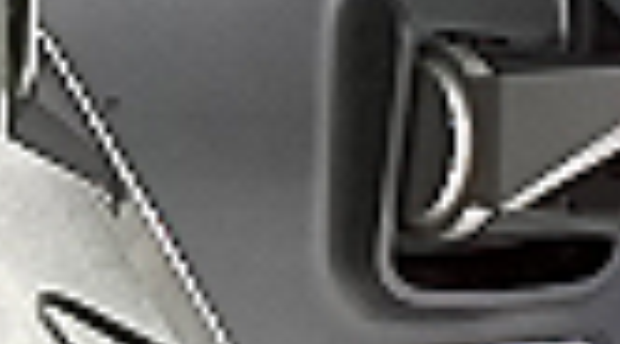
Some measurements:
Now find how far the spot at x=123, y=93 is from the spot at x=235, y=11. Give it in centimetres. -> 8.9 centimetres.
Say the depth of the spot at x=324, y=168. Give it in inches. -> 18.0 inches.
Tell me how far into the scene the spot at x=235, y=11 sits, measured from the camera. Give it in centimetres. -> 42.6 centimetres.
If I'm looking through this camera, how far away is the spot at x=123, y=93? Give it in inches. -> 15.9 inches.
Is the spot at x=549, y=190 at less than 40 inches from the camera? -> Yes.
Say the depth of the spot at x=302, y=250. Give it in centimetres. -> 45.9 centimetres.
